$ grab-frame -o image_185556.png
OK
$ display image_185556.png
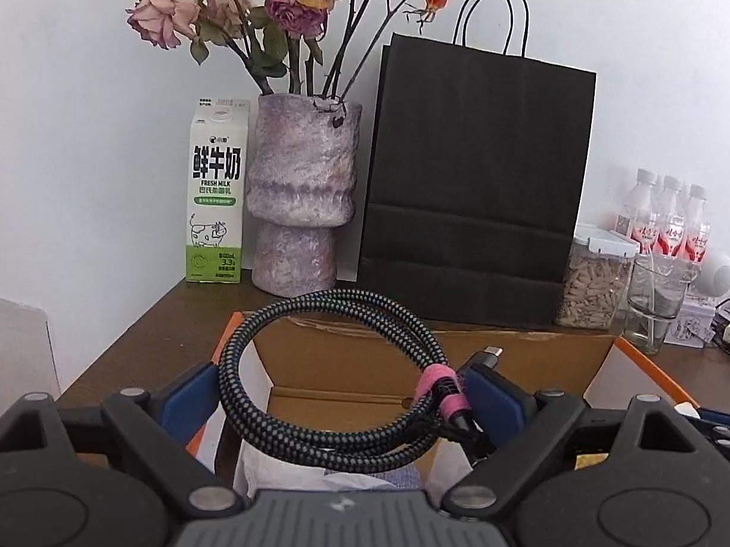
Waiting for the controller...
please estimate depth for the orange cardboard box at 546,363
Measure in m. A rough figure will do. 0.35 metres
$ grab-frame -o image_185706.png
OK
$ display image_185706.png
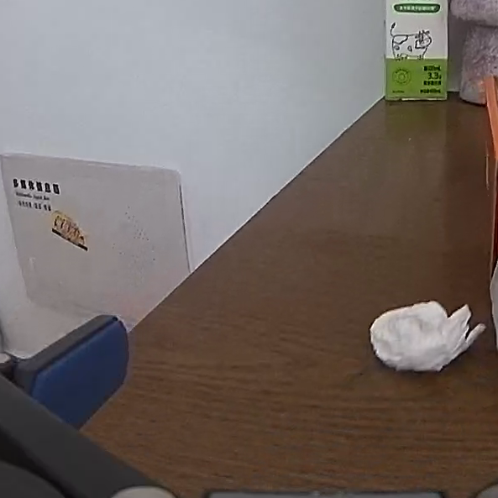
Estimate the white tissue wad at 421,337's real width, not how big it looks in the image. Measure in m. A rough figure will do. 0.03 metres
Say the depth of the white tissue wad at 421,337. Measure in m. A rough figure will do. 0.24 metres
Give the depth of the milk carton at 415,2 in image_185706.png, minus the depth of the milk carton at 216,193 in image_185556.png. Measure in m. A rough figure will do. 0.16 metres
